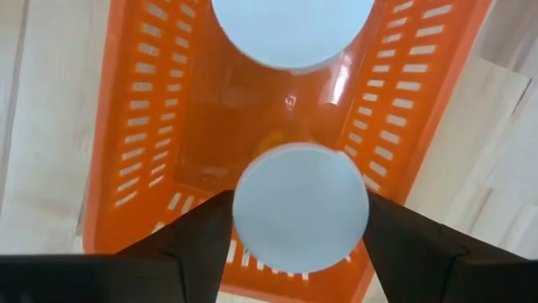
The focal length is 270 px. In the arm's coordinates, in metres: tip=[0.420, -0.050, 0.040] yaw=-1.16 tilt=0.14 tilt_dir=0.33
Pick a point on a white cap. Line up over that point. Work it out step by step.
White cap: pixel (301, 197)
Spot straight below the gripper: (295, 200)
Gap right in the image ≈ -0.001 m
Gap up in the image ≈ 0.010 m
Image right, in the arm's axes = (cos(yaw), sin(yaw)) = (cos(-1.16), sin(-1.16)) = (0.399, -0.917)
Image up, in the arm's axes = (-sin(yaw), cos(yaw)) = (0.917, 0.399)
Move = gap right * image right + gap up * image up = -0.001 * (0.399, -0.917) + 0.010 * (0.917, 0.399) = (0.009, 0.005) m
Goal = tip + move = (0.420, -0.050) + (0.009, 0.005) = (0.429, -0.045) m
Distance to move = sqrt(0.009^2 + 0.005^2) = 0.010 m
Lined up already (within 0.02 m)? 0.010 < 0.02, so yes
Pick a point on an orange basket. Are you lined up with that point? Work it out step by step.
Orange basket: pixel (198, 108)
Spot straight below the gripper: (295, 200)
Gap right in the image ≈ -0.048 m
Gap up in the image ≈ 0.033 m
Image right, in the arm's axes = (cos(yaw), sin(yaw)) = (cos(-1.16), sin(-1.16)) = (0.399, -0.917)
Image up, in the arm's axes = (-sin(yaw), cos(yaw)) = (0.917, 0.399)
Move = gap right * image right + gap up * image up = -0.048 * (0.399, -0.917) + 0.033 * (0.917, 0.399) = (0.011, 0.057) m
Goal = tip + move = (0.420, -0.050) + (0.011, 0.057) = (0.431, 0.007) m
Distance to move = sqrt(0.011^2 + 0.057^2) = 0.058 m
Lined up (within 0.02 m)? 0.058 >= 0.02, so no
